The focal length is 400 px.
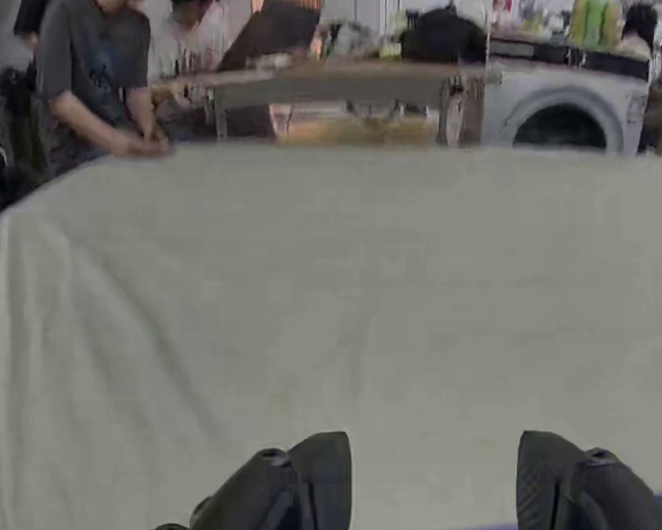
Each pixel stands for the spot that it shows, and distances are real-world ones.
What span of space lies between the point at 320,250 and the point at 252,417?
237 millimetres

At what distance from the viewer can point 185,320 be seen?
37.5cm

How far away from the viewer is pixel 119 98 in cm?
120.8

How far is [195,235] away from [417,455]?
15.92 inches

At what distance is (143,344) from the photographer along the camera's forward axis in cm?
34.7

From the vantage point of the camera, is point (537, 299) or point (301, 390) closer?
point (301, 390)

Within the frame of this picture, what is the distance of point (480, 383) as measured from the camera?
0.925ft

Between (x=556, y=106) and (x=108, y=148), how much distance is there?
139.0 centimetres

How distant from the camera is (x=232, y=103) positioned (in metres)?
1.285

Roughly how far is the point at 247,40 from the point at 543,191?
879 mm

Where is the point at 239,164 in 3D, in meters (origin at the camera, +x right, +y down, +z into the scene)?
(-0.195, -0.204, 0.818)

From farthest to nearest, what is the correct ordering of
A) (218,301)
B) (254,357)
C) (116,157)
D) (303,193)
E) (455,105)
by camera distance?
(455,105) > (116,157) > (303,193) > (218,301) > (254,357)

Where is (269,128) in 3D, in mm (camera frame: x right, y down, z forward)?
(-272, -563, 1633)

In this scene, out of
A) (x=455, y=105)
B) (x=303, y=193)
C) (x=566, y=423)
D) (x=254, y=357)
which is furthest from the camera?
(x=455, y=105)

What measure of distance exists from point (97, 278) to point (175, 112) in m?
1.071

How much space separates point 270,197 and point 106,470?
18.51 inches

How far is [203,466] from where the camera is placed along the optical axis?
24.5cm

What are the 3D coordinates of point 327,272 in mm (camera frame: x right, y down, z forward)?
(-4, 8, 429)

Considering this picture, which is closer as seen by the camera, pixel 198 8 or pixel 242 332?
pixel 242 332

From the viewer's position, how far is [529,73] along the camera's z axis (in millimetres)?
1042

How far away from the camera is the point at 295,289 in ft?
1.335

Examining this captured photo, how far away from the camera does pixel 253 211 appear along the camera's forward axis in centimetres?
58.4

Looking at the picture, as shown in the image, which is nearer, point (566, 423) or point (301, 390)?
point (566, 423)
